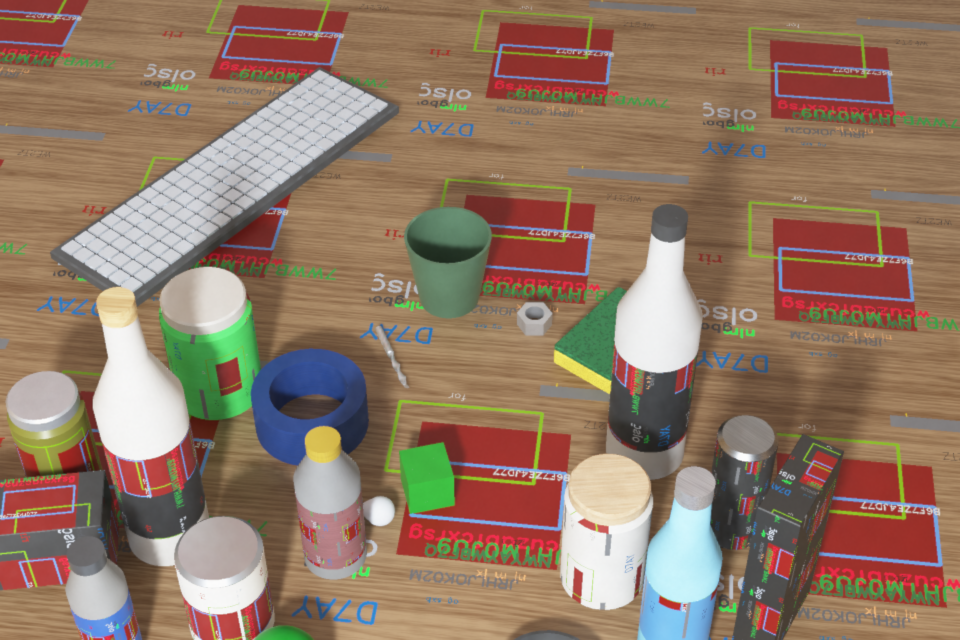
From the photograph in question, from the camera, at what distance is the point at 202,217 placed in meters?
1.752

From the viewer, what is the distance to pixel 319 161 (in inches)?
71.69

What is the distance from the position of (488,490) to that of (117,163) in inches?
25.76

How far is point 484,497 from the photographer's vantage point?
58.54 inches

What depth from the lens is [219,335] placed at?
1.475m

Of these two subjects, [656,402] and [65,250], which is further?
[65,250]

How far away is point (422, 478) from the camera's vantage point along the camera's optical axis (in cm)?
144.9

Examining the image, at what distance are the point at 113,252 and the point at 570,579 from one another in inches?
25.63

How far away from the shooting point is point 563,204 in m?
1.787

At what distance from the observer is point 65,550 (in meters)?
1.384

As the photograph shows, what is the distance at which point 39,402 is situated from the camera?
1400 mm

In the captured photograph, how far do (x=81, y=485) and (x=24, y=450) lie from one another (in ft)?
0.212

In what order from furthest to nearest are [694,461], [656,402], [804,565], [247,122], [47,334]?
1. [247,122]
2. [47,334]
3. [694,461]
4. [656,402]
5. [804,565]

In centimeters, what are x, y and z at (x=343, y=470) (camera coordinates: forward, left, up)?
(134.2, 11.7, -12.8)

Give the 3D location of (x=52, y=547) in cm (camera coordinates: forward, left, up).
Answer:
(137.9, 37.5, -20.0)

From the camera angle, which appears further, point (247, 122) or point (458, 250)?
point (247, 122)

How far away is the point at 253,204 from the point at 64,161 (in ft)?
0.826
